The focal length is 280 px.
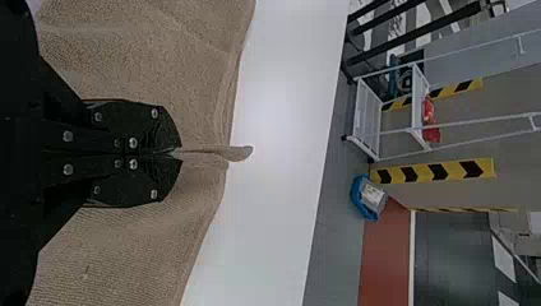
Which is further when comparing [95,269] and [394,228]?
[394,228]

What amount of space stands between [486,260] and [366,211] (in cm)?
392.0

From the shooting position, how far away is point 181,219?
0.261m

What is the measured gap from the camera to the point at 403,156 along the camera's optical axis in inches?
79.71

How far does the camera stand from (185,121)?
0.280m

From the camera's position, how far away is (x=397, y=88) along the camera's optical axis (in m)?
2.384

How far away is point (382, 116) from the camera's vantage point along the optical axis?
7.726 feet

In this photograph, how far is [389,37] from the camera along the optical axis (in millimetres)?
2888

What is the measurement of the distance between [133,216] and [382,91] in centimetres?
258.8

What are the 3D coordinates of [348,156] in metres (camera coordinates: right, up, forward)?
(0.547, -0.032, 2.039)

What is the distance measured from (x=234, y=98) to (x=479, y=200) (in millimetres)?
2398

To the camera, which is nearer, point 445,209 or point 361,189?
point 361,189

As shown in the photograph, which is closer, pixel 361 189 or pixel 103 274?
pixel 103 274

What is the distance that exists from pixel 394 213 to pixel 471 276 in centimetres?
233.9

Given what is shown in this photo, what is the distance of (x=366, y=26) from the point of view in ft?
7.297

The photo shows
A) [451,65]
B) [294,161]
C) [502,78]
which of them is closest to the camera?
[294,161]

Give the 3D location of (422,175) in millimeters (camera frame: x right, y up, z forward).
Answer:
(1042, -165, 1937)

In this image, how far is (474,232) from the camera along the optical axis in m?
4.146

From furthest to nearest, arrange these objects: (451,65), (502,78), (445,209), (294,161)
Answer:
(445,209) → (451,65) → (502,78) → (294,161)

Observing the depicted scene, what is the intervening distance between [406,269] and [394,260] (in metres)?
0.238

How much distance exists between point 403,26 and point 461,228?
2.769 m

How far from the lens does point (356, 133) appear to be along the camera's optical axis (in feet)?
6.625

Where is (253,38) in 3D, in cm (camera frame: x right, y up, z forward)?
(-3.0, 15.7, 38.4)
